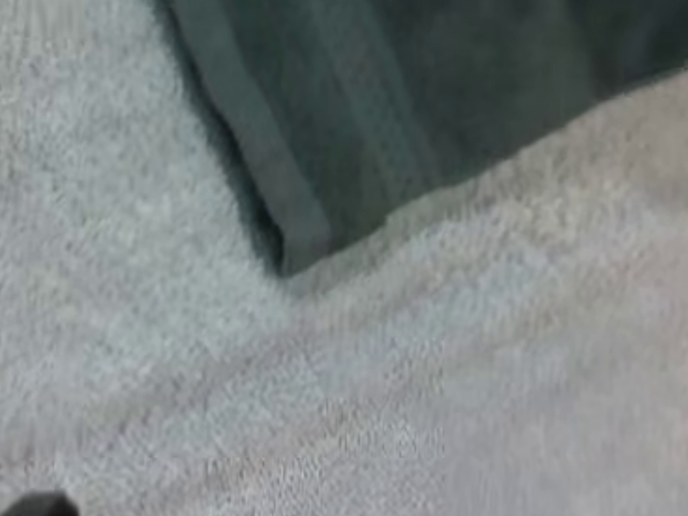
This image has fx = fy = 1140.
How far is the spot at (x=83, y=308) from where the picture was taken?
Roughly 0.309 m

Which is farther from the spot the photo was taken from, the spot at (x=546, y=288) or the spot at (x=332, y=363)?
The spot at (x=546, y=288)

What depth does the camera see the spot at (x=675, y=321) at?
Roughly 0.468 m

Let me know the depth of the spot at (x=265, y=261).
Roughly 0.346 m

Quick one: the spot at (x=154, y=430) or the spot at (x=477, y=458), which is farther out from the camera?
The spot at (x=477, y=458)

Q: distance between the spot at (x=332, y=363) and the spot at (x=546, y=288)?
Roughly 0.103 m

